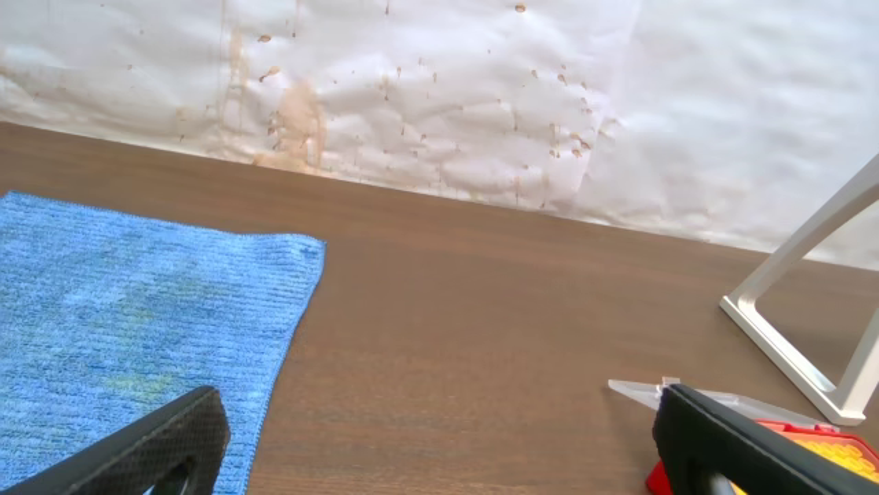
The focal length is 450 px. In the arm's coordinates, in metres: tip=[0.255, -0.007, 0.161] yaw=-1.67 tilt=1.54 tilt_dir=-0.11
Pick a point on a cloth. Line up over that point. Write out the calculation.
Cloth: pixel (154, 307)
Going straight down, the gripper lands: below the picture
Error right in the picture ~ -0.189 m
Error up in the picture ~ 0.189 m
Picture right, in the arm's axes = (cos(yaw), sin(yaw)) = (cos(-1.67), sin(-1.67)) = (-0.099, -0.995)
Picture up, in the arm's axes = (-sin(yaw), cos(yaw)) = (0.995, -0.099)
Move = error right * picture right + error up * picture up = -0.189 * (-0.099, -0.995) + 0.189 * (0.995, -0.099) = (0.207, 0.169) m
Target = tip + move = (0.255, -0.007) + (0.207, 0.169) = (0.462, 0.162) m
Distance to move = sqrt(0.207**2 + 0.169**2) = 0.267 m
Already lined up (within 0.02 m)? 0.267 >= 0.02, so no
